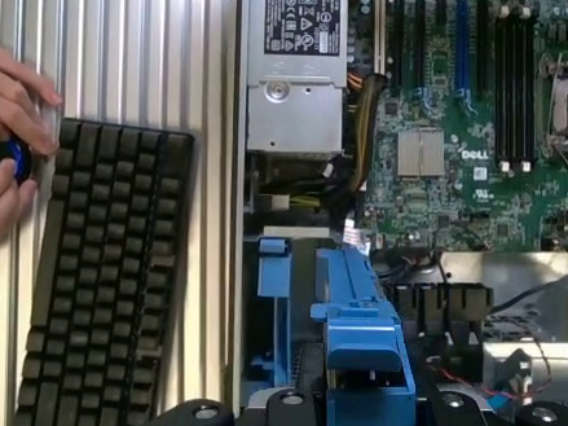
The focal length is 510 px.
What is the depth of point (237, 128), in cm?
33.9
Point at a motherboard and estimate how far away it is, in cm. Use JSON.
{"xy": [518, 140], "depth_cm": 49.5}
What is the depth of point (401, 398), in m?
0.101
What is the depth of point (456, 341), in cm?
43.1
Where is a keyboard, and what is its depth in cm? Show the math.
Position in the image: (115, 224)
Edges: (35, 289), (168, 311)
Span in the image = √((168 − 35)² + (311 − 289)²) = 135 px
Actual span ≈ 12.2 cm
Depth = focal length × actual span ÷ span in the image = 510 × 12.2 ÷ 135 = 46.1 cm
